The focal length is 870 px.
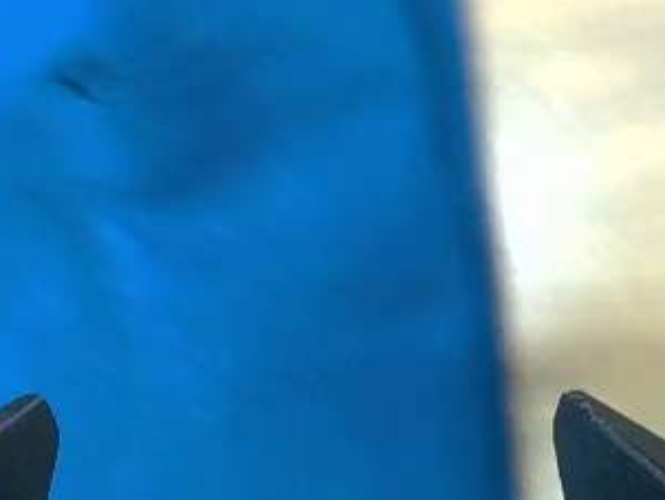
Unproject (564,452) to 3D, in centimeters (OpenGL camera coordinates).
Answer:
(3.9, -3.4, -14.4)

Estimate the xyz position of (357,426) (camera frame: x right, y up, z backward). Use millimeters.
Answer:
(6, -45, -217)

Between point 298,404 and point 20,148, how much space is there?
110 millimetres

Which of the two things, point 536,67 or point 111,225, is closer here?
point 536,67

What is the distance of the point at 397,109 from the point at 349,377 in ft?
0.226

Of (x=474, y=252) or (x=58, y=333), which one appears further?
(x=58, y=333)

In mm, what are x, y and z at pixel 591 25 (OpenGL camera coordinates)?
(61, 53, -207)

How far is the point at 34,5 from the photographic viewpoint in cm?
25.8

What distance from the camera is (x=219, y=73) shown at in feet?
0.774

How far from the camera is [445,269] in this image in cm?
21.3

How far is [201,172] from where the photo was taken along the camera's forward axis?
237 millimetres

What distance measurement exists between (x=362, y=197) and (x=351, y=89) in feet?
0.092

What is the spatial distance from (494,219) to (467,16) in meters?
0.051

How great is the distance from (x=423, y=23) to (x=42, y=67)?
10.7cm

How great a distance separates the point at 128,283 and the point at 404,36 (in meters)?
0.101

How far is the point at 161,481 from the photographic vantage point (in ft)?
0.794

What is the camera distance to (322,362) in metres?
0.221

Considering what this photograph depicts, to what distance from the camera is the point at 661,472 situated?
10.3 cm

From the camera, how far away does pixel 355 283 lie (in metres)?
0.218

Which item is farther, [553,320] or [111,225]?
[111,225]

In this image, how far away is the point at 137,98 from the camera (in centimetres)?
23.9

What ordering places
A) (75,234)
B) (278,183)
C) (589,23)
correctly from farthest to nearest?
1. (75,234)
2. (278,183)
3. (589,23)

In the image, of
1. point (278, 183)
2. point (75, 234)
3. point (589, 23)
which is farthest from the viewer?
point (75, 234)
